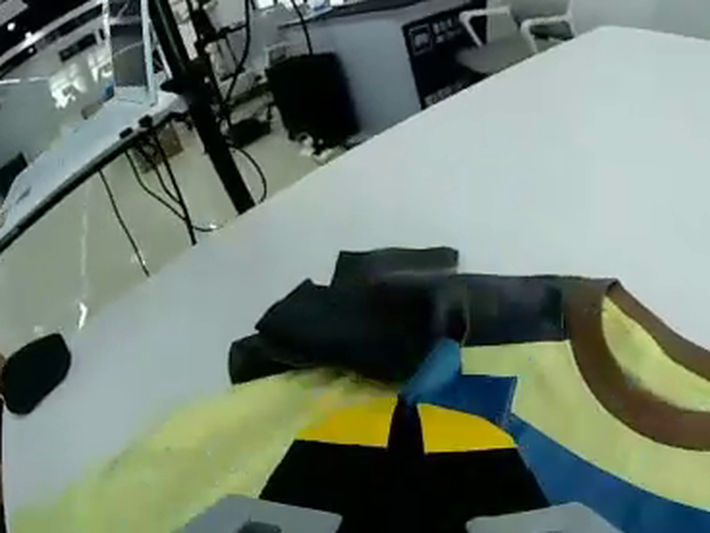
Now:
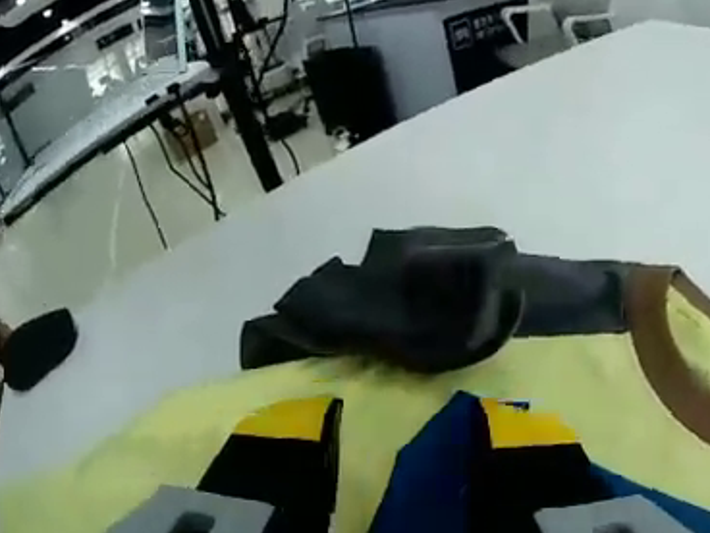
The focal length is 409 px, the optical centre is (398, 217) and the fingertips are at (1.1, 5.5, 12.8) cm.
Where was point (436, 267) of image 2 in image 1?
[396, 291]
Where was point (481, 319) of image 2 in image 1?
[433, 335]
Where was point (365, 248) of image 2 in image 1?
[333, 269]
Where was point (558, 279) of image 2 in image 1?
[504, 294]
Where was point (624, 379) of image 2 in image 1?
[564, 381]
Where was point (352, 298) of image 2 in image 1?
[323, 317]
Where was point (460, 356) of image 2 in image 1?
[416, 367]
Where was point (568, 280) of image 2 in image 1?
[512, 296]
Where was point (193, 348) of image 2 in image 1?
[185, 367]
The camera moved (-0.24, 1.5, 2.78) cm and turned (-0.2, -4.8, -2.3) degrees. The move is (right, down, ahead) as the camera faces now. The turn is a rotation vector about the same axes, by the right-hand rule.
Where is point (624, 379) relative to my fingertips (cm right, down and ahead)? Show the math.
In image 1: (564, 381)
Lens distortion: too large to triangulate
Depth by eye: about 14.1 cm
Right of the camera: about 9.3 cm
Down from the camera: about 6.7 cm
From the fingertips = (right, down, depth) - fingertips = (9.3, 6.7, 14.1) - (1.1, 5.5, 12.8) = (8.2, 1.2, 1.3) cm
Between the fingers? no
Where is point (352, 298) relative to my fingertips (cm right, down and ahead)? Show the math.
In image 1: (323, 317)
Lens distortion: too large to triangulate
Depth by eye: about 19.0 cm
Right of the camera = (x - centre x) * depth / focal length = (352 - 398) * 19.0 / 409 = -2.1 cm
Down from the camera = (y - centre y) * depth / focal length = (298 - 217) * 19.0 / 409 = 3.8 cm
From the fingertips = (right, down, depth) - fingertips = (-2.1, 3.8, 19.0) - (1.1, 5.5, 12.8) = (-3.2, -1.7, 6.2) cm
Between the fingers? no
